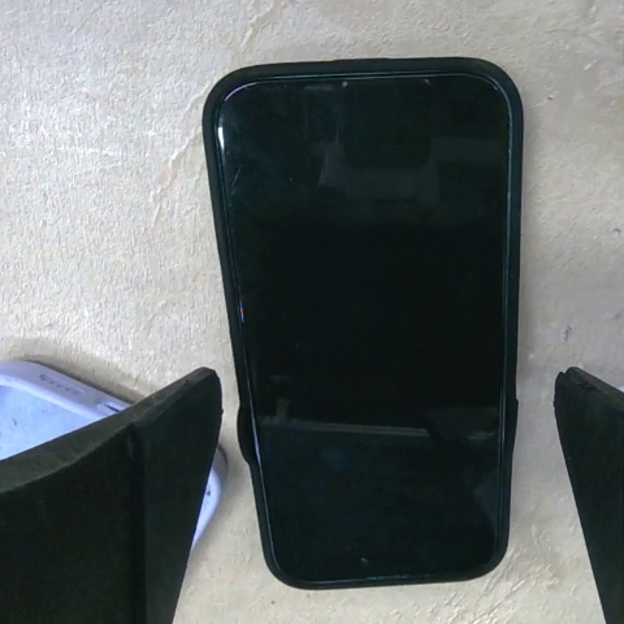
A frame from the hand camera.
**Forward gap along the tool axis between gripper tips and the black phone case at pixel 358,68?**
Estimated 4.3 cm.

